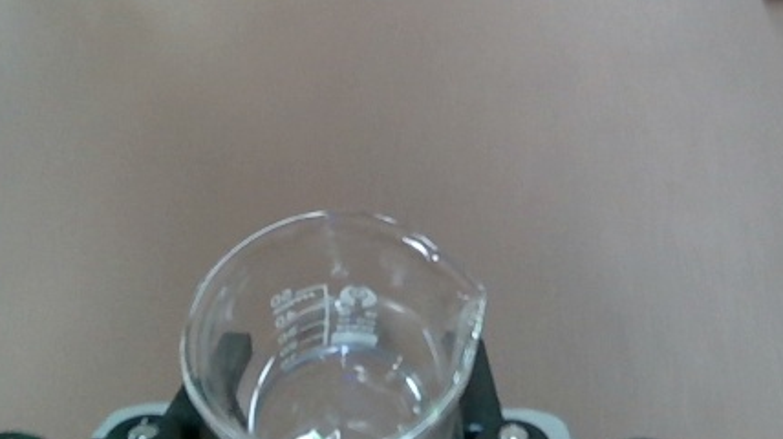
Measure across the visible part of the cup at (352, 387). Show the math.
True span ~ 5.2 cm
Edges: (182, 362), (457, 403)
Span in pixels = sqrt((457 - 182)**2 + (403 - 362)**2) = 278 px
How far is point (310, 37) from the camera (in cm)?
34.8
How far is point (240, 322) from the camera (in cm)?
16.2
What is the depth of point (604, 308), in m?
0.226
